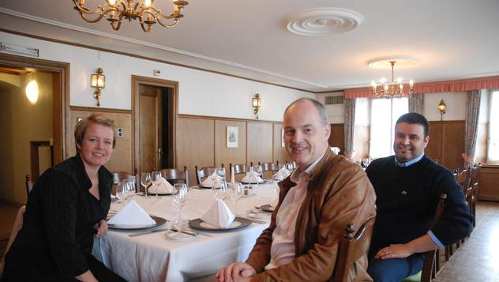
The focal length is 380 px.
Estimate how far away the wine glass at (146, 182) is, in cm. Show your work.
Edges: (145, 172), (145, 196)
Real span ≈ 22.0 cm
Span in pixels = 196 − 172 = 24 px
Distance = focal length × real span / span in pixels = 380 × 22.0 / 24 = 348.3 cm
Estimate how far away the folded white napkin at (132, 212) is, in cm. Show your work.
Edges: (107, 221), (155, 221)
Real span ≈ 30.6 cm
Span in pixels = 155 − 107 = 48 px
Distance = focal length × real span / span in pixels = 380 × 30.6 / 48 = 242.2 cm
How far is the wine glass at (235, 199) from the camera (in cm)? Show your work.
Edges: (236, 182), (236, 215)
Real span ≈ 24.4 cm
Span in pixels = 215 − 182 = 33 px
Distance = focal length × real span / span in pixels = 380 × 24.4 / 33 = 281.0 cm
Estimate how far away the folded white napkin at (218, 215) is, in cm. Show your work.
Edges: (223, 200), (204, 222)
Real span ≈ 18.4 cm
Span in pixels = √((223 − 204)² + (222 − 200)²) = 29 px
Distance = focal length × real span / span in pixels = 380 × 18.4 / 29 = 241.1 cm
